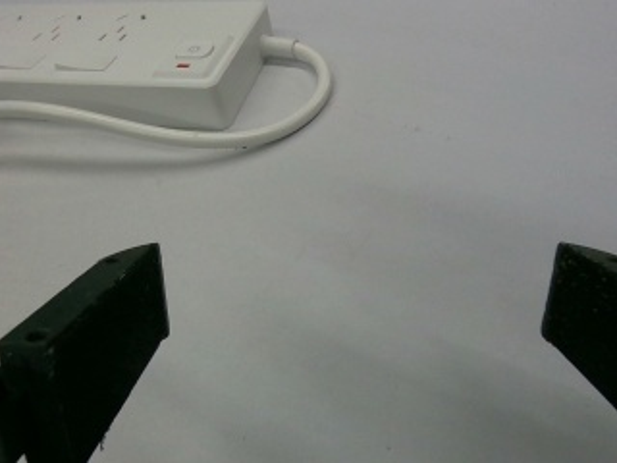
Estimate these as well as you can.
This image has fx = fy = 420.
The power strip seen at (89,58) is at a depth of 21.6cm.
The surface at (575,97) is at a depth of 18.9cm.
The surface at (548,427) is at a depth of 10.8cm.
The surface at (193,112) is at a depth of 20.2cm.
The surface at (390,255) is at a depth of 14.8cm.
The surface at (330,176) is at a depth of 17.6cm.
